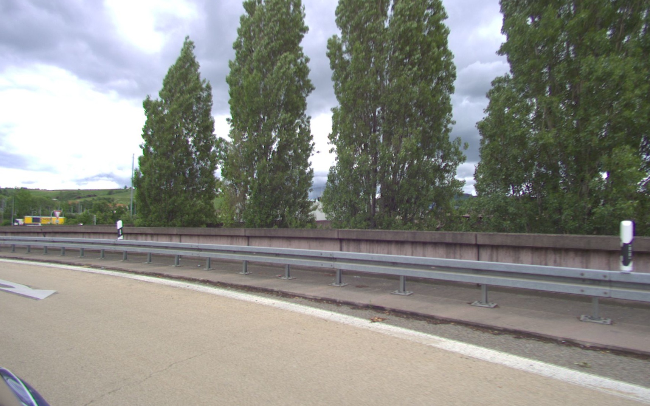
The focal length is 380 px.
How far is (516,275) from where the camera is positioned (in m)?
4.87

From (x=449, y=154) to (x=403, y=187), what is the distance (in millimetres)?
4198

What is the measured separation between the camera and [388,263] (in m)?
6.04

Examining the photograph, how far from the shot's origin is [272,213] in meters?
22.1

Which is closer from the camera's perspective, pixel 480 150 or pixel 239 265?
pixel 239 265

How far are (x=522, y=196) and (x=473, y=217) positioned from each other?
1.93 metres

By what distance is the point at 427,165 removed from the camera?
17216 mm

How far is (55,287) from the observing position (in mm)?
8018

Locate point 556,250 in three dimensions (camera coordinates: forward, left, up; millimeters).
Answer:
(5695, -3536, -707)

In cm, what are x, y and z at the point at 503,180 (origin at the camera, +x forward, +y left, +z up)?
(1248, -593, 71)

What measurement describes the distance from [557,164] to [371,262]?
7887 mm

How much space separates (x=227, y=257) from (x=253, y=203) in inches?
548

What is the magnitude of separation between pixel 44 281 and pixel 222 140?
16.8 metres

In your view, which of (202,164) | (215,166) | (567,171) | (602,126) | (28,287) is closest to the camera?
(28,287)

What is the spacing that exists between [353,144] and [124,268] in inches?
448

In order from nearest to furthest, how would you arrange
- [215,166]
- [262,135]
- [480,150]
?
[480,150], [262,135], [215,166]

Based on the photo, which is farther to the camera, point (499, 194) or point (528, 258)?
point (499, 194)

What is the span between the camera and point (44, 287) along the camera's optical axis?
8078 millimetres

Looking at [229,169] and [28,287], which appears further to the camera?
[229,169]

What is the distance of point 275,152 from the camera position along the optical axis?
76.4 ft

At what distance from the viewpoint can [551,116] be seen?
11055 millimetres

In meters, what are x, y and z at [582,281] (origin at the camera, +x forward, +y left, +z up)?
(4.40, -3.04, -0.91)

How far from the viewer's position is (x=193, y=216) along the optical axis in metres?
27.3
